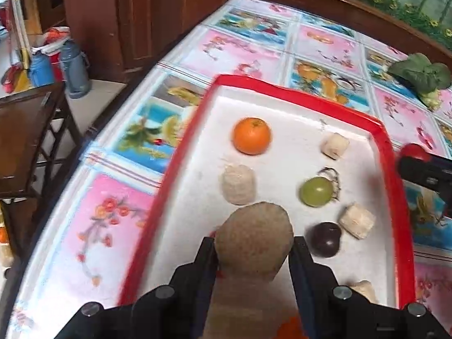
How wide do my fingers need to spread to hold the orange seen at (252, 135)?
34 millimeters
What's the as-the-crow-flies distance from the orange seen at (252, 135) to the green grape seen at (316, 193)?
72 millimeters
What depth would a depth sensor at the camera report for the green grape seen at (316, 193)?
197 millimeters
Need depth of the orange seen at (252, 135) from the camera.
211 millimeters
